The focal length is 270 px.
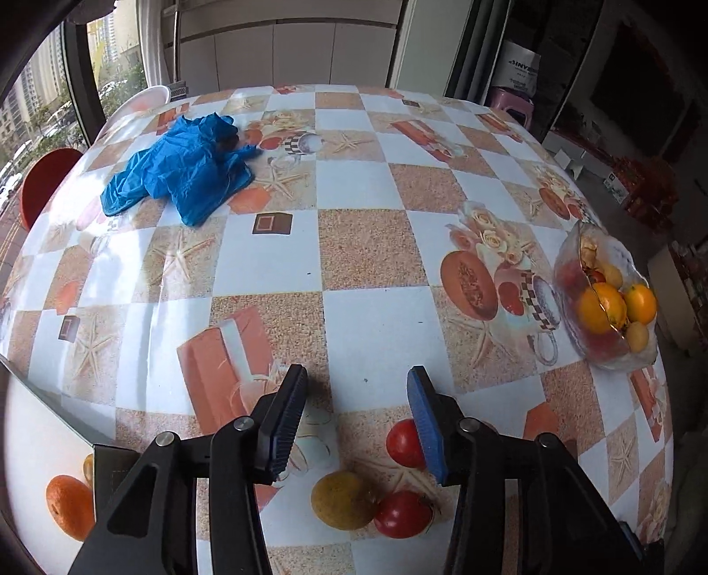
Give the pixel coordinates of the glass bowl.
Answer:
(604, 301)

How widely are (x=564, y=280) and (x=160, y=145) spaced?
33.6 cm

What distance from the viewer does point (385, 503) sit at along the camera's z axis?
0.091 metres

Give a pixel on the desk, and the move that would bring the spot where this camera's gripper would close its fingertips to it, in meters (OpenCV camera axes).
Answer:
(376, 319), offset (0.011, -0.026, 0.016)

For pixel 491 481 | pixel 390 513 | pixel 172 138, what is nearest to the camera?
pixel 491 481

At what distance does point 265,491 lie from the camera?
0.318 feet

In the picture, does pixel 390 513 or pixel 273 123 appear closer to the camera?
pixel 390 513

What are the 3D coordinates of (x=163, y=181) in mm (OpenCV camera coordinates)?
(-136, -85, 143)

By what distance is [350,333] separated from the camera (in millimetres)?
140

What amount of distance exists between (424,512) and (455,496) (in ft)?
0.095

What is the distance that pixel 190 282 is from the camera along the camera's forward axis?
0.142 metres

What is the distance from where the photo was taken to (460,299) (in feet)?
0.525

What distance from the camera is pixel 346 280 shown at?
15.6 cm

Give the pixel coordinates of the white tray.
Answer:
(31, 447)

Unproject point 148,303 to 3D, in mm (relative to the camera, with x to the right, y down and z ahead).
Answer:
(-127, 1, 131)

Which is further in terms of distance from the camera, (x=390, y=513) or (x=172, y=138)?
(x=172, y=138)

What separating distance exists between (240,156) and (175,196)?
7.6 centimetres

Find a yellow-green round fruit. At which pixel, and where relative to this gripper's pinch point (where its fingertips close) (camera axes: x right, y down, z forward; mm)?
[343,500], offset (-5, 40, -47)

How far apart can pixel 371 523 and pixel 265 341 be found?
4.13 inches

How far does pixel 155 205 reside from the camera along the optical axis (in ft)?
0.555

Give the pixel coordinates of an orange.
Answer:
[70,501]

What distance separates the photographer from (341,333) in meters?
0.140
